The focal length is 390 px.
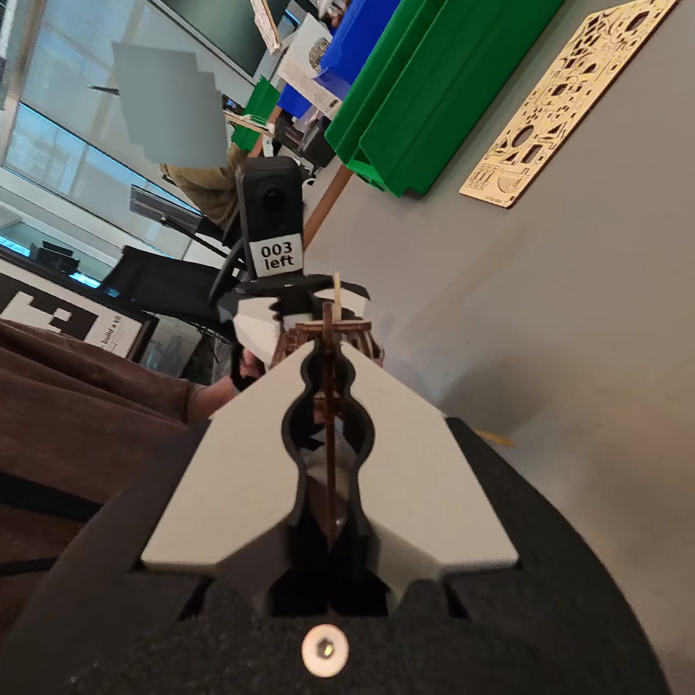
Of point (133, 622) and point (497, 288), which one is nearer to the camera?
point (133, 622)

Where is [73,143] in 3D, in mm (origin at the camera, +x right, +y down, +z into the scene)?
(-3070, -2238, 4452)

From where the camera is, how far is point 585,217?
27.7 centimetres

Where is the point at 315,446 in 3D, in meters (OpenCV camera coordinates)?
(-0.028, 0.088, 0.324)

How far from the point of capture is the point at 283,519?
0.07 metres

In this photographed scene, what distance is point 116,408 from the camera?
11.97 inches

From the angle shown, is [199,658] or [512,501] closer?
[199,658]

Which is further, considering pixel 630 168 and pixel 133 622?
pixel 630 168

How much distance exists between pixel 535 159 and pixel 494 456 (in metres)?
0.34

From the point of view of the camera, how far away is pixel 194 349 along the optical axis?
179.35 inches

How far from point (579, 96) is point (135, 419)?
441 mm

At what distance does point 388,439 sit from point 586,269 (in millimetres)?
230

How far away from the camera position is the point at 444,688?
42 mm

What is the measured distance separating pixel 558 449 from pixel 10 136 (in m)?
5.96

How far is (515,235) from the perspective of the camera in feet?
1.07

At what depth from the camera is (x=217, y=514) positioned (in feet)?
0.22

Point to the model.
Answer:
[357, 333]

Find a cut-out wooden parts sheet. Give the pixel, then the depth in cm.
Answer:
[569, 95], 34.7 cm

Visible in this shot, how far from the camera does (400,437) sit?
0.09 meters
